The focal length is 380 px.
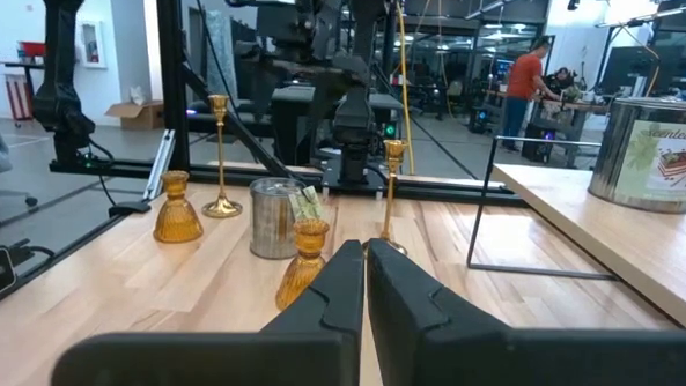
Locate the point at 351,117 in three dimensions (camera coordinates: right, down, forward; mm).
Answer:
(15, -145, 715)

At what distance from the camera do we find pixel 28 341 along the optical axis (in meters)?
0.323

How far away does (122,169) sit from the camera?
76.9 centimetres

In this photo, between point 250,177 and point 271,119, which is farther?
point 271,119

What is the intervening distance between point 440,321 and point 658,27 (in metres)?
5.755

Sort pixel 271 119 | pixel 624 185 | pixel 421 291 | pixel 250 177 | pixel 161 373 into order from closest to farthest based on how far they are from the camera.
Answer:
pixel 161 373 < pixel 421 291 < pixel 624 185 < pixel 250 177 < pixel 271 119

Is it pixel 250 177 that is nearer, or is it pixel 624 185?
pixel 624 185

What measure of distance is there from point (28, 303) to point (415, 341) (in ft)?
1.518

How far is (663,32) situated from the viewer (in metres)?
4.238

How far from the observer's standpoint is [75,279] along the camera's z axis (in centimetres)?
41.8

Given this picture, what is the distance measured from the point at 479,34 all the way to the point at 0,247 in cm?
580.2

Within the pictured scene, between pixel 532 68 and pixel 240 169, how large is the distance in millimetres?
4892

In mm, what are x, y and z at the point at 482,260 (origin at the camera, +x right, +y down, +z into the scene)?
(198, 96, 539)

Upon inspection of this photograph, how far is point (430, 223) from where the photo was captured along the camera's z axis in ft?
2.156

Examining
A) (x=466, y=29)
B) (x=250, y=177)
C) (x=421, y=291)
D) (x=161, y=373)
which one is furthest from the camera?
(x=466, y=29)

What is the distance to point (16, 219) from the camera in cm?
235.5

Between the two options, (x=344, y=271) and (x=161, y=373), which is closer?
(x=161, y=373)

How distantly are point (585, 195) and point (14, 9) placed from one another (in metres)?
5.958

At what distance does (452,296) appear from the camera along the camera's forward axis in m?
0.071

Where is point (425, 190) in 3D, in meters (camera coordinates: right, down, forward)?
(0.170, -0.006, 0.786)

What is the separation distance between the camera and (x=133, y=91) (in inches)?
202.37

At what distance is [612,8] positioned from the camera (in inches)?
178.56

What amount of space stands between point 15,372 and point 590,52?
5.856 meters
